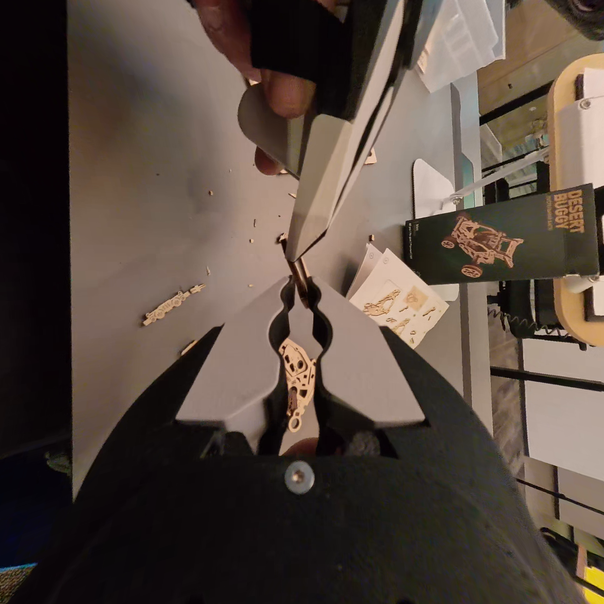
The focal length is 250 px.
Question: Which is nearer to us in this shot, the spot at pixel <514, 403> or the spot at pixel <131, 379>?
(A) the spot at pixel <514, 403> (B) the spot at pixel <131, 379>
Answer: (B)

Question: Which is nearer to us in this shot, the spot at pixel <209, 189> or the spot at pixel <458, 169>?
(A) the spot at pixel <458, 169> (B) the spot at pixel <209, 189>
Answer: (B)

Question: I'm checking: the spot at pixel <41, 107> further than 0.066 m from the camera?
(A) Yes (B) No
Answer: (A)

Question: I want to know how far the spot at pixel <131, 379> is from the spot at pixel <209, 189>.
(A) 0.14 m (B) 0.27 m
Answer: (A)

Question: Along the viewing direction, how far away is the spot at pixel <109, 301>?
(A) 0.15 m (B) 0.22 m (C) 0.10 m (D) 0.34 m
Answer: (A)

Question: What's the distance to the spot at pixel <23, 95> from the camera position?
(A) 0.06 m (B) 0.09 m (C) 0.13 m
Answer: (C)

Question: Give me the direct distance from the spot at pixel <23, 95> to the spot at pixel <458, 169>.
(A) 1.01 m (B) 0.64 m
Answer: (B)

